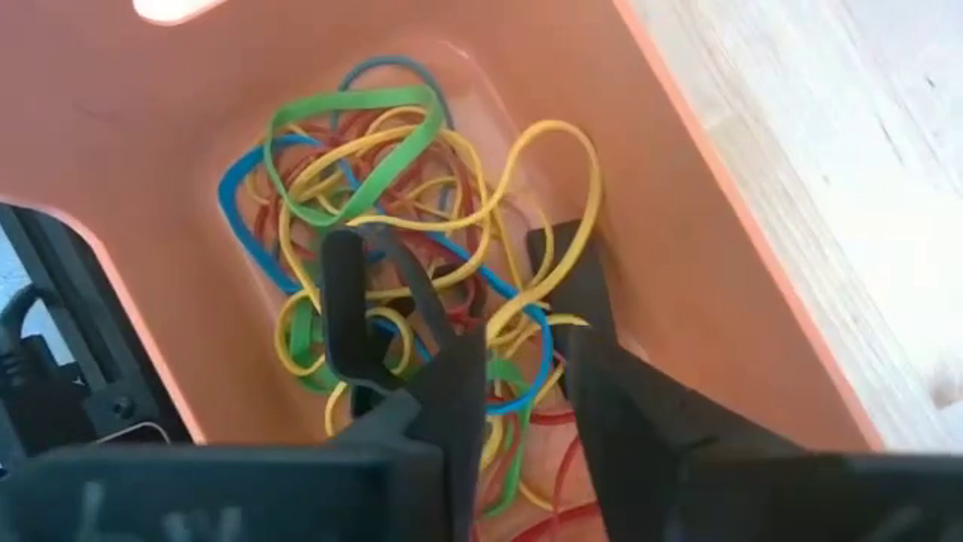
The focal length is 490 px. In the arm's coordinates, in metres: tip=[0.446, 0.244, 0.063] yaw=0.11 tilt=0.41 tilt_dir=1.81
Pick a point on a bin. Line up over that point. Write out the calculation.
Bin: pixel (723, 226)
Spot straight below the gripper: (521, 340)
Offset right in the image ≈ 0.042 m
Offset up in the image ≈ 0.029 m
Image right, in the arm's axes = (cos(yaw), sin(yaw)) = (cos(0.11), sin(0.11)) = (0.994, 0.110)
Image up, in the arm's axes = (-sin(yaw), cos(yaw)) = (-0.110, 0.994)
Move = offset right × image right + offset up × image up = 0.042 × (0.994, 0.110) + 0.029 × (-0.110, 0.994) = (0.039, 0.033) m
Target = tip + move = (0.446, 0.244) + (0.039, 0.033) = (0.485, 0.277) m
Length of the move = √(0.039² + 0.033²) = 0.051 m
Lined up already (within 0.02 m)? 0.051 ≥ 0.02, so no
